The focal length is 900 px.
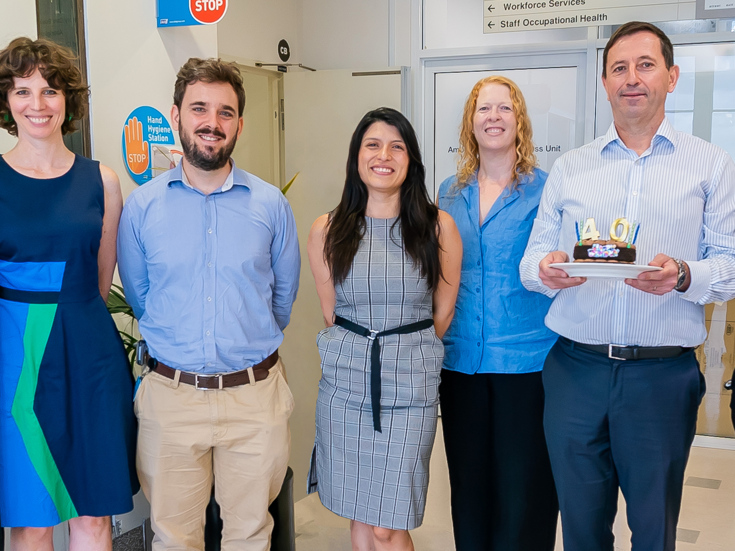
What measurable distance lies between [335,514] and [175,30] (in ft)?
6.30

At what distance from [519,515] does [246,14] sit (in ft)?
12.3

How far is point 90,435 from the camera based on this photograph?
241 cm

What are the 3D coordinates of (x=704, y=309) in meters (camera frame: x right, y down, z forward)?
(1.08, 0.11, 2.87)

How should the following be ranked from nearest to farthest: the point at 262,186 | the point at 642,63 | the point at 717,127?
the point at 642,63 → the point at 262,186 → the point at 717,127

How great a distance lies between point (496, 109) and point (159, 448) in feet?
4.29

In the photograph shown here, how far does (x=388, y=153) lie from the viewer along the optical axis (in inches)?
93.5

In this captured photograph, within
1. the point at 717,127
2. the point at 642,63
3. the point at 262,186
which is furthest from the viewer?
the point at 717,127

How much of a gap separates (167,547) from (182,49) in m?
1.96

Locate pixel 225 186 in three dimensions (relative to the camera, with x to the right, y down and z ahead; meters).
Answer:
(-0.38, -0.24, 2.49)

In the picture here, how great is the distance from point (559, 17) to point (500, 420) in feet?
10.7

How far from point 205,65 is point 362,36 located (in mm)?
3478

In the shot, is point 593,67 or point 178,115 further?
point 593,67

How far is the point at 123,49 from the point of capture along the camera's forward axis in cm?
332

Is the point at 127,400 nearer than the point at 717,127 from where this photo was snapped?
Yes

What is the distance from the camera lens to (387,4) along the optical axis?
5.74 metres

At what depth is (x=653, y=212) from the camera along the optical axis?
7.14ft

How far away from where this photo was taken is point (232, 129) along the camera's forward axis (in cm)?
249

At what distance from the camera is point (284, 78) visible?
19.1 ft

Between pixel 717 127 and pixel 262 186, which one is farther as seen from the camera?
pixel 717 127

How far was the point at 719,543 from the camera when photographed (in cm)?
353

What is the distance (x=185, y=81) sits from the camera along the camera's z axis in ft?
8.11

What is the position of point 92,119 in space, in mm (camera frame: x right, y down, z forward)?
(-940, -529, 3180)
